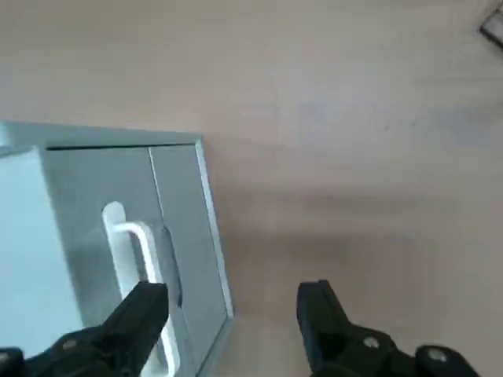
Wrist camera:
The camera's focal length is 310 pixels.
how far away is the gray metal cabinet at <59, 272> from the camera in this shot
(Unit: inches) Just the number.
8.8
